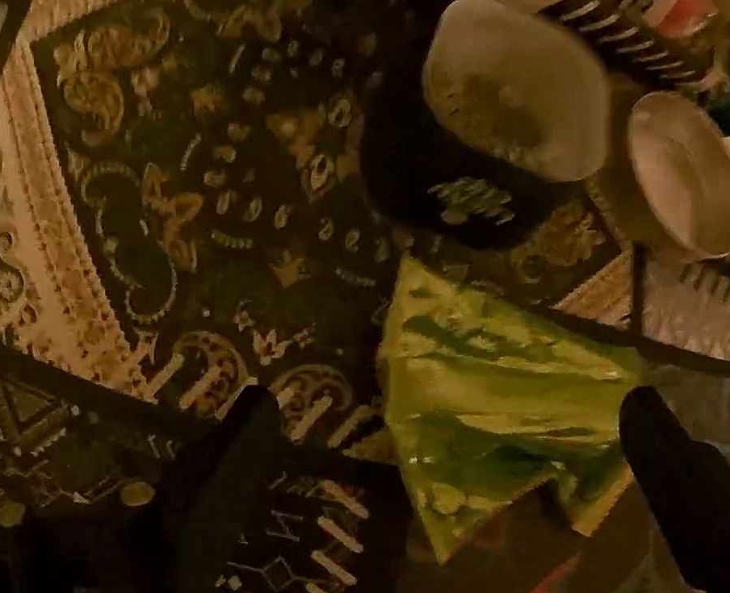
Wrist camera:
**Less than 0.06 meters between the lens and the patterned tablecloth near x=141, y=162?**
no

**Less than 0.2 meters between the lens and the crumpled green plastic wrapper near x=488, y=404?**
yes

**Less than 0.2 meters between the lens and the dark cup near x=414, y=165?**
yes

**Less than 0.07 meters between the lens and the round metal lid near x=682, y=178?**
no

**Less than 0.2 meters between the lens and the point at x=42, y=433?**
yes

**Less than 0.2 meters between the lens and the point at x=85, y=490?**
yes

